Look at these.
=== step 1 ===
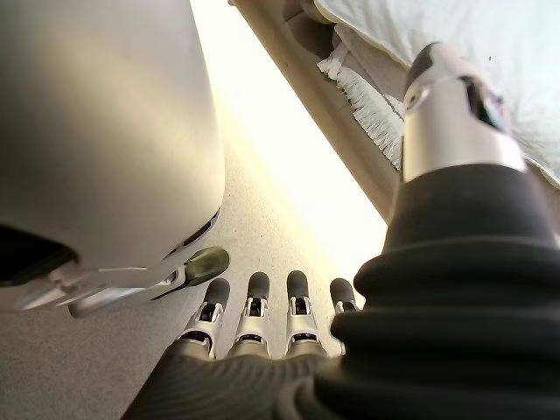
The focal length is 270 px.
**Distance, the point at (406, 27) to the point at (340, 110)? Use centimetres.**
Straight line: 17.4cm.

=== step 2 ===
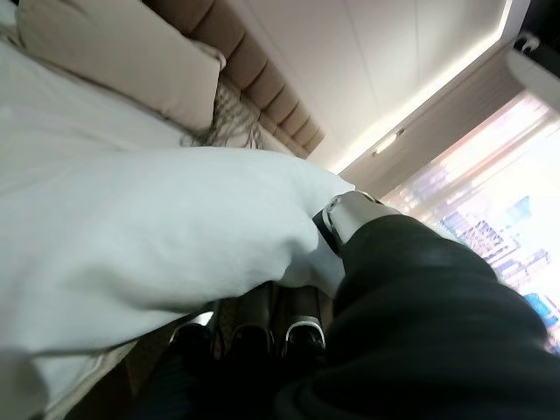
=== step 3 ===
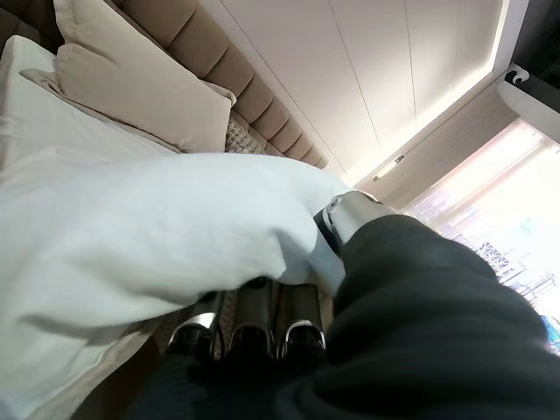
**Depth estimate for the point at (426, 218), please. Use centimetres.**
About 312.4cm from the camera.

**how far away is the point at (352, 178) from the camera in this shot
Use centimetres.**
Its depth is about 303.2cm.

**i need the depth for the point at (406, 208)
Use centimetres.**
327.8cm or so.

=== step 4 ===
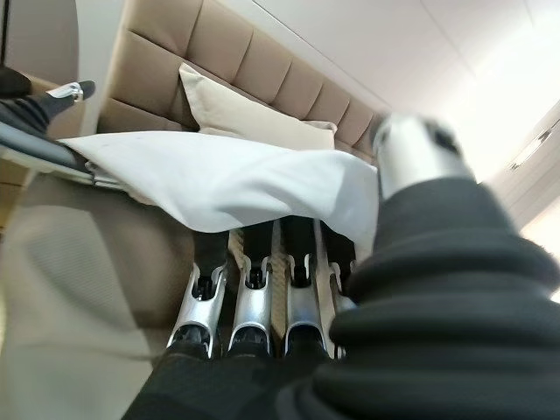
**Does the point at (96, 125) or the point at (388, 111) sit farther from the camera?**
It's the point at (388, 111).

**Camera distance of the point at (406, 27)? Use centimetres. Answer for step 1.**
Close to 40.3cm.

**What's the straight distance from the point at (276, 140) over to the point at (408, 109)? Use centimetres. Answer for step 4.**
It comes to 113.7cm.

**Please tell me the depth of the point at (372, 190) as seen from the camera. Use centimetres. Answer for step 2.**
About 329.4cm.

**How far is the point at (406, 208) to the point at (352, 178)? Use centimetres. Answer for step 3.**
It comes to 83.8cm.

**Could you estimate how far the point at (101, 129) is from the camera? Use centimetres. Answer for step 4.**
I'd say 100.5cm.

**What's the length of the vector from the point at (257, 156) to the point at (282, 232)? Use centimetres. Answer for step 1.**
Somewhere around 20.7cm.

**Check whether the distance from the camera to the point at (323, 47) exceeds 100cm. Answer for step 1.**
No.

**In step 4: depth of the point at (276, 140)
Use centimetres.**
104.6cm or so.

